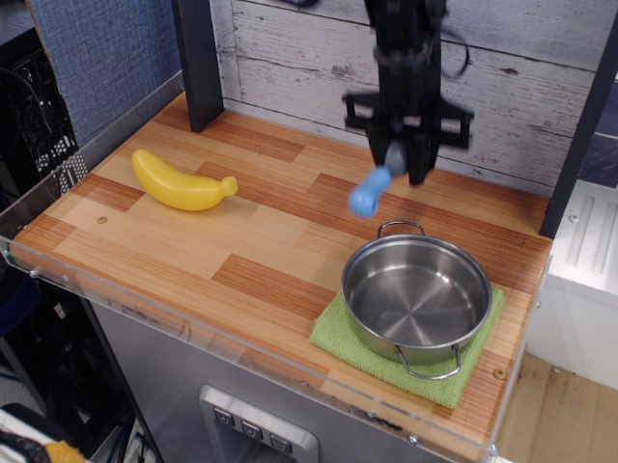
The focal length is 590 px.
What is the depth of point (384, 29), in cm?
38.9
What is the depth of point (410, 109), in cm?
42.1
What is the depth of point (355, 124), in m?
0.47
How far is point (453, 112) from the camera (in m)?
0.42
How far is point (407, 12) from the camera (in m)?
0.37
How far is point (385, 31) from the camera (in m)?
0.39
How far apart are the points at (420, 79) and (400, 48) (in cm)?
2.9
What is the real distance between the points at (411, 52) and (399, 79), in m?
0.02
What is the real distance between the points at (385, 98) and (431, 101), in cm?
3.5
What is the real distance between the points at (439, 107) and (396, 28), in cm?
7.1
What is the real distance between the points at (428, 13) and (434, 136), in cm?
9.4
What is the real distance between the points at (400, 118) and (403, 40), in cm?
6.0
